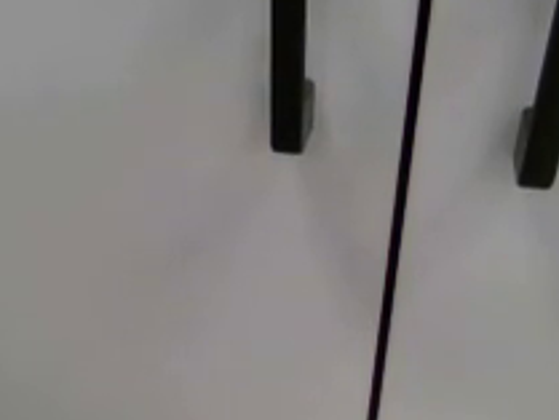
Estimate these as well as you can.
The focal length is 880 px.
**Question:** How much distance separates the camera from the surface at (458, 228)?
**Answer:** 31.8 centimeters

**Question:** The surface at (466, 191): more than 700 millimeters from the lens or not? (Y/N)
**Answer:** N

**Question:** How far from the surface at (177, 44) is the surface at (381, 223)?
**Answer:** 9.7 centimeters

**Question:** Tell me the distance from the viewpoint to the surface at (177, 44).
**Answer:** 29.7 centimeters

